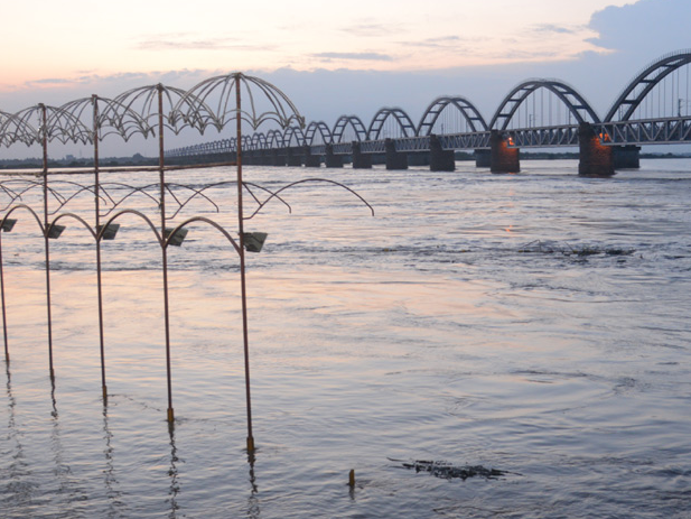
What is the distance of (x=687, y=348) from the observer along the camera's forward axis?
1210 inches

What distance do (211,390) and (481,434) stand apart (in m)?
8.04

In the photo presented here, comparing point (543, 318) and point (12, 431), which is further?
point (543, 318)

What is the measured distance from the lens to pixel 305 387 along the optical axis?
1022 inches

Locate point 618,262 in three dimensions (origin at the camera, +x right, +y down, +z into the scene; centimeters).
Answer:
(1599, 21, 5697)

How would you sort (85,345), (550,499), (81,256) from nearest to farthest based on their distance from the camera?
(550,499)
(85,345)
(81,256)

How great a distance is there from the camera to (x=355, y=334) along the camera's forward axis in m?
34.5

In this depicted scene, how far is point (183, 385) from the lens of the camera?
2649cm

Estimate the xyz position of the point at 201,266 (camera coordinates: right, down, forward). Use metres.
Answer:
(-9.29, 0.48, 64.24)

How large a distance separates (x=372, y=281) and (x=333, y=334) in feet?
54.0

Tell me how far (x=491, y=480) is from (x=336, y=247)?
5615cm

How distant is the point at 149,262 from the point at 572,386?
46.1m

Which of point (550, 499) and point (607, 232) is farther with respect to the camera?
point (607, 232)

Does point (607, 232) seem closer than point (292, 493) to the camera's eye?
No

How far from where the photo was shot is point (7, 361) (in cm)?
2862

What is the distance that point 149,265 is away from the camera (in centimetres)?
6522

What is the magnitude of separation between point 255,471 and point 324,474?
4.43ft

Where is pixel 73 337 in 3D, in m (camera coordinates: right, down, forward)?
(-9.36, 2.73, 34.42)

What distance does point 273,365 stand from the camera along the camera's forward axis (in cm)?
2894

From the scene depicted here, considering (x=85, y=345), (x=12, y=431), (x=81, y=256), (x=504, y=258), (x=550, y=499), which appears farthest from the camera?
(x=81, y=256)

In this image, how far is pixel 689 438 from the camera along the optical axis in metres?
20.3

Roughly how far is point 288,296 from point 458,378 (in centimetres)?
2025

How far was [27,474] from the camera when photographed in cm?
1884
